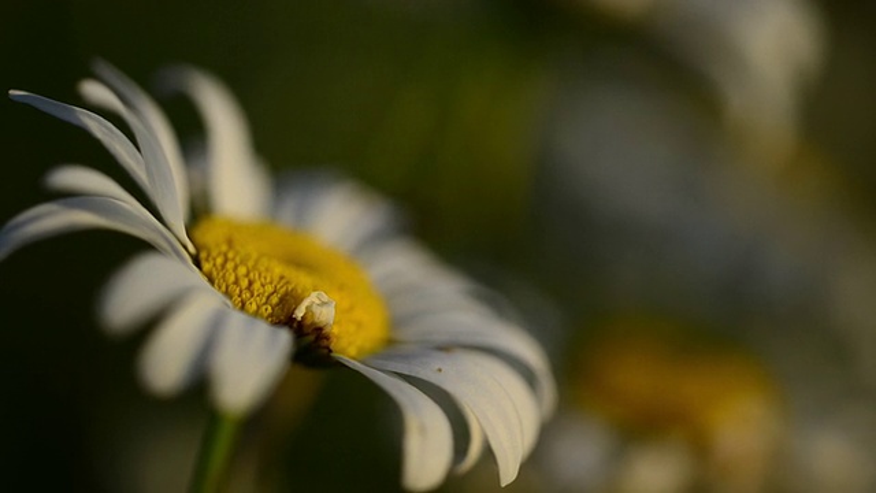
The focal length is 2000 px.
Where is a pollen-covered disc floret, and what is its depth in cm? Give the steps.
Location: (293, 284)
Opposite edges: (193, 229), (388, 337)
Size in pixels = √((388 − 193)² + (337 − 229)²) = 223 px
Physical size ≈ 1.4 cm
Distance from the camera = focal length × physical size / size in pixels = 2000 × 1.4 / 223 = 12.6 cm
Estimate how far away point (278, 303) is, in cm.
12.4
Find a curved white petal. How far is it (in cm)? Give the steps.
Location: (149, 158)
Opposite edges: (93, 80), (193, 251)
Size in pixels = √((193 − 93)² + (251 − 80)²) = 198 px
Physical size ≈ 1.2 cm
Distance from the camera = focal length × physical size / size in pixels = 2000 × 1.2 / 198 = 12.1 cm
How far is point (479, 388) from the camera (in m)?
0.127
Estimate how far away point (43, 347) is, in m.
0.175
